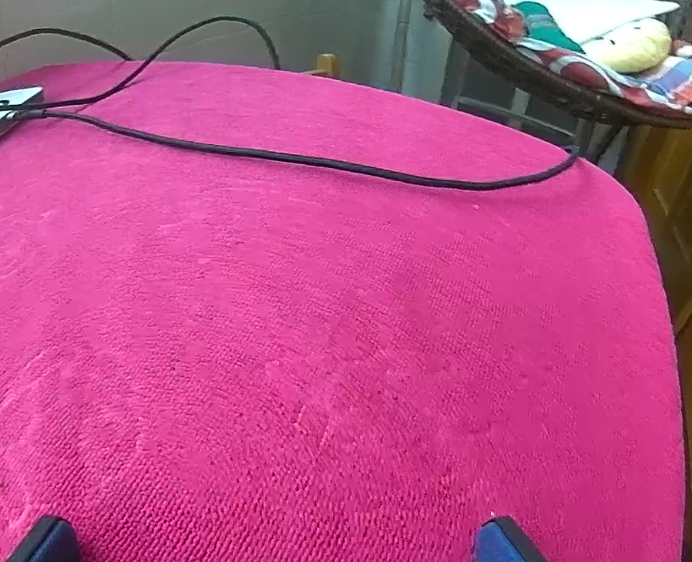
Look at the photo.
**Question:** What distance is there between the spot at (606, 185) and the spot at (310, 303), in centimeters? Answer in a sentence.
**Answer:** From the spot at (606, 185) to the spot at (310, 303) it is 23.6cm.

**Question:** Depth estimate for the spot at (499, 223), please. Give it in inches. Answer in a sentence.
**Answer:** In this image, the depth of the spot at (499, 223) is roughly 8.5in.

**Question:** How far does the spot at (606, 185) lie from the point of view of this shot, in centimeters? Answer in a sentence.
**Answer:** Measured from the camera, the spot at (606, 185) is 28.2cm away.

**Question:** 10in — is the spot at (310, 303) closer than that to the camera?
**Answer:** Yes

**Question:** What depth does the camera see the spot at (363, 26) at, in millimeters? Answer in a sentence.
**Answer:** The spot at (363, 26) has a depth from the camera of 1461mm.

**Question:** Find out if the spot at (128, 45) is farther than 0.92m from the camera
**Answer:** No

